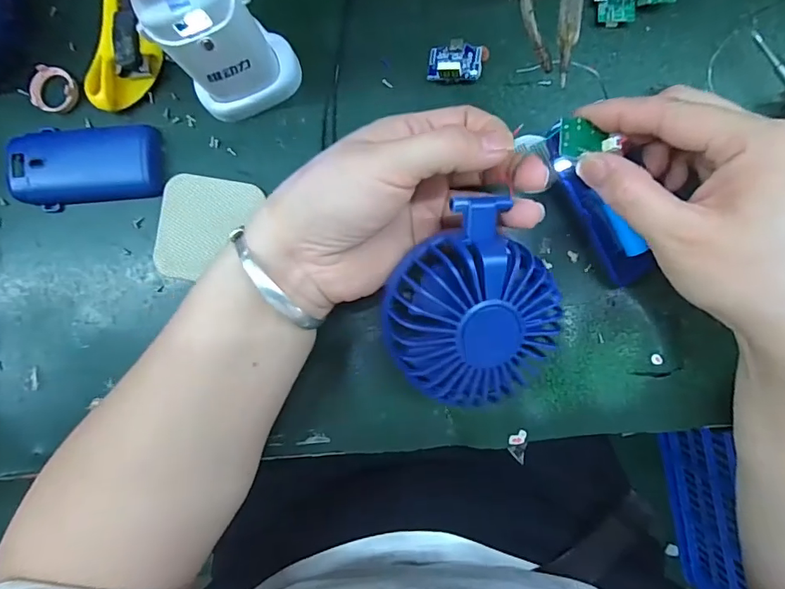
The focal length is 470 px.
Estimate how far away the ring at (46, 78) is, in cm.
29.6
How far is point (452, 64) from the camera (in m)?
0.274
